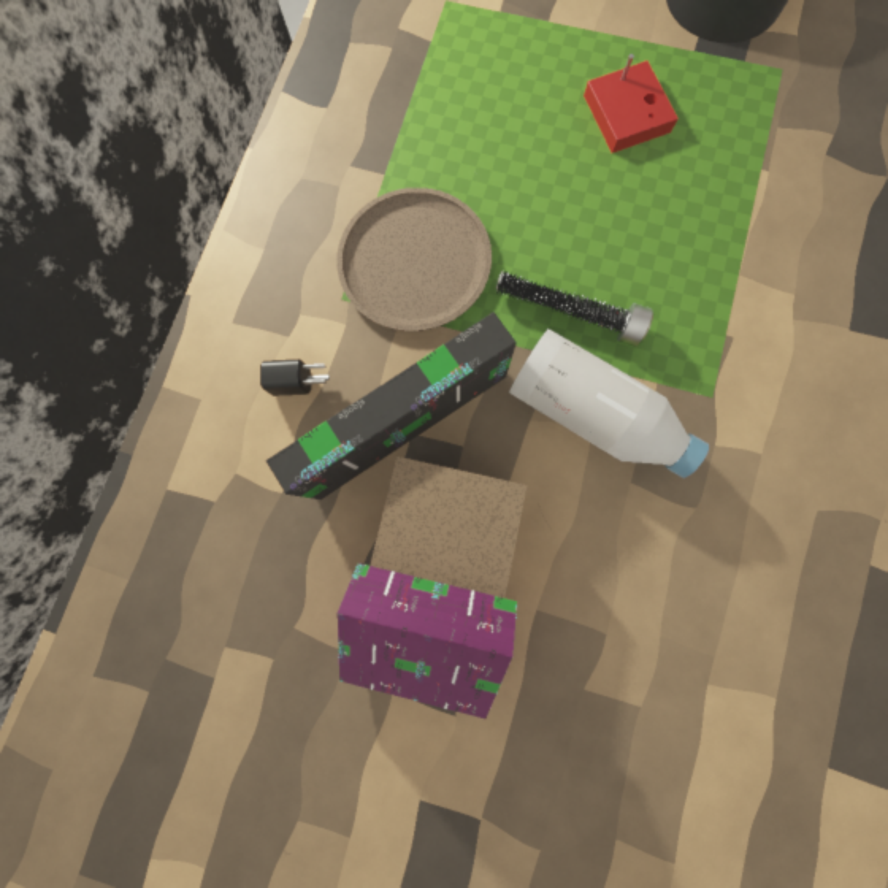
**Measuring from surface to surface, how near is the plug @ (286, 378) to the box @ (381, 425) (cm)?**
5

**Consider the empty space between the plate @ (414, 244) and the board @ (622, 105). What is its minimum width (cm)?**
14

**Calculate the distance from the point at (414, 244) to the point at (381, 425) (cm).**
19

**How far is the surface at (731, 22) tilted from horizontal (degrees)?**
90

